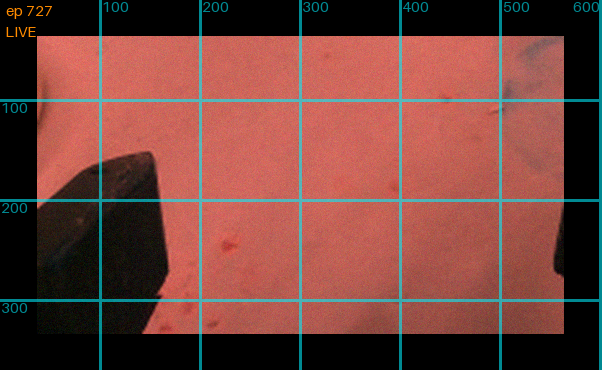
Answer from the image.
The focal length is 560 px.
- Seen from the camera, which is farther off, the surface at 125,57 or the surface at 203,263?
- From the camera's viewpoint, the farther of the surface at 125,57 and the surface at 203,263 is the surface at 125,57.
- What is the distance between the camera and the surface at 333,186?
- Along the camera's viewing axis, the surface at 333,186 is 14.5 cm out.
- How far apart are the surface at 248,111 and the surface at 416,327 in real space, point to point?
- The actual distance between the surface at 248,111 and the surface at 416,327 is close to 8.4 cm.
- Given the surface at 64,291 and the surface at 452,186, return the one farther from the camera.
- Between the surface at 64,291 and the surface at 452,186, the one lying at greater depth is the surface at 452,186.
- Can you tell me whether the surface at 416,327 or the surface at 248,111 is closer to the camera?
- Measured from the camera, the closer of the surface at 416,327 and the surface at 248,111 is the surface at 416,327.
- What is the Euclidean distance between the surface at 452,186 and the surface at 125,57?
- The 3D distance between the surface at 452,186 and the surface at 125,57 comes to 12.9 cm.
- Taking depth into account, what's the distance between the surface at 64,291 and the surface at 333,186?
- A string stretched from the surface at 64,291 to the surface at 333,186 would measure 8.3 cm.
